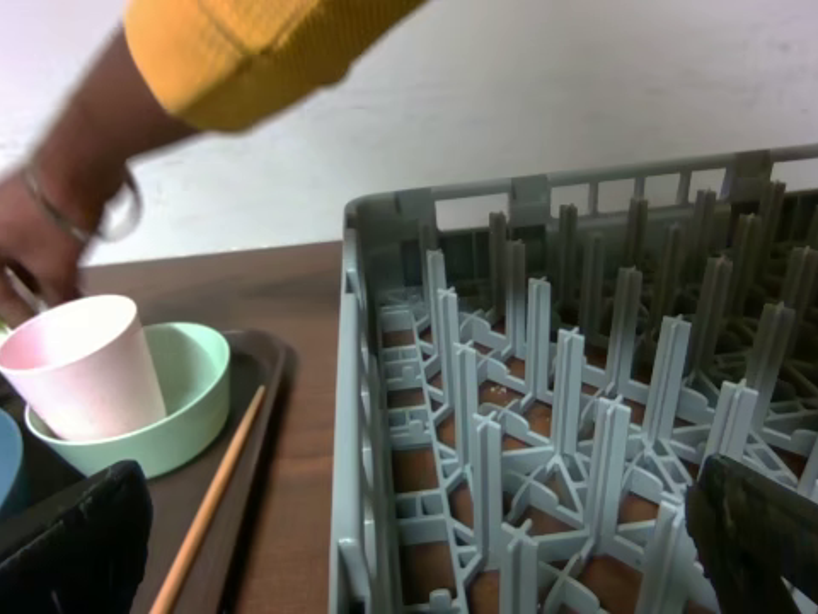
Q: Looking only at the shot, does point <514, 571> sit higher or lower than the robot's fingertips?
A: Point <514, 571> is lower in the shot.
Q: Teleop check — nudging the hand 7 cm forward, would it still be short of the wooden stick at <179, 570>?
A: Yes.
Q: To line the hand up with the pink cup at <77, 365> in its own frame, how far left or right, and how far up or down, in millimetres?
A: To center the pink cup at <77, 365> on the tool axis, the gripper moves 187 mm to the left and 87 mm down.
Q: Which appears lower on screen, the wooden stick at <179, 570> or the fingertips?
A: The wooden stick at <179, 570> is lower in the photo.
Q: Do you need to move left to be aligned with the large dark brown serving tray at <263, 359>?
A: Yes.
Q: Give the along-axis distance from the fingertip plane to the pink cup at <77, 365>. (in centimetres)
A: Around 19.2 cm to go.
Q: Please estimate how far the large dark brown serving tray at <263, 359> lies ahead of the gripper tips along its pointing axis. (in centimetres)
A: 30.5 cm or so.
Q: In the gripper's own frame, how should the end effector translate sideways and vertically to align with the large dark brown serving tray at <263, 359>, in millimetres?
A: The gripper should go 118 mm to the left and 148 mm down.
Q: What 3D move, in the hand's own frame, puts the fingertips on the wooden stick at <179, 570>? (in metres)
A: The TCP reaches the wooden stick at <179, 570> after a tool-frame translation of 0.119 m to the left, 0.169 m down and 0.126 m forward.
